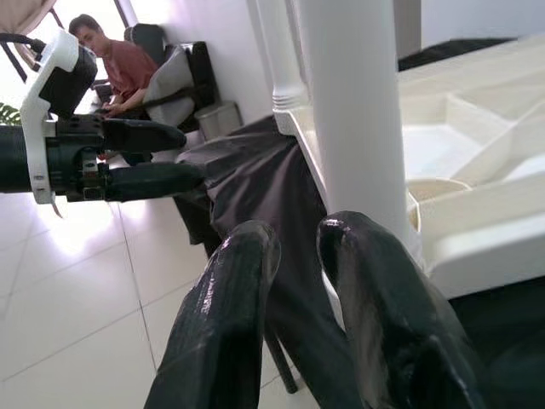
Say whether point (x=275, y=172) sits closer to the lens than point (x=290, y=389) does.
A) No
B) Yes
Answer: B)
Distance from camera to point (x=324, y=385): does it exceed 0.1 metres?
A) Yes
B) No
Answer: A)
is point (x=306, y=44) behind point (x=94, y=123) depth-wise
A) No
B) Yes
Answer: A)
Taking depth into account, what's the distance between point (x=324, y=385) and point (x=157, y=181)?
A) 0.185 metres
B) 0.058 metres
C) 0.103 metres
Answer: A)
